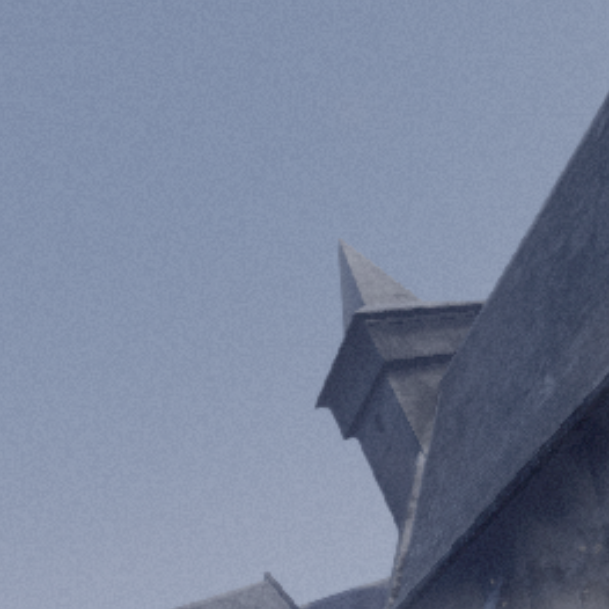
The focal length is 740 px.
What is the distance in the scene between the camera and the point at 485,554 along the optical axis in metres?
12.6

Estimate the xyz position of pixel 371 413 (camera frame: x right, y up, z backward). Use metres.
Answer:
(2.04, -3.27, -21.51)

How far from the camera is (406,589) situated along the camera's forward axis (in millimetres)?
15150

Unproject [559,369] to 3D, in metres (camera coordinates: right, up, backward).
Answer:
(4.12, -1.06, -11.49)

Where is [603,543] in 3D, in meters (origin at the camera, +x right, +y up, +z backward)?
(4.37, -3.46, -9.90)

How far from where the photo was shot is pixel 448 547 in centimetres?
1293

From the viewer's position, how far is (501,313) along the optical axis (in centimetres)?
1677

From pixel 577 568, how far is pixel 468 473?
402 centimetres

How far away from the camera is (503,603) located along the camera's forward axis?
11.8 meters

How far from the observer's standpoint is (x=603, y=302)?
423 inches

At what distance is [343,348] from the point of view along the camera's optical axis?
21833 mm

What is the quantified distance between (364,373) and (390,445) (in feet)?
7.21

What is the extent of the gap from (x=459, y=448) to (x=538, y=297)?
12.5 feet

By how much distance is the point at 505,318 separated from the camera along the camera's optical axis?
16.2 metres

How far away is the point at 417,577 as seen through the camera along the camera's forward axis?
47.5ft
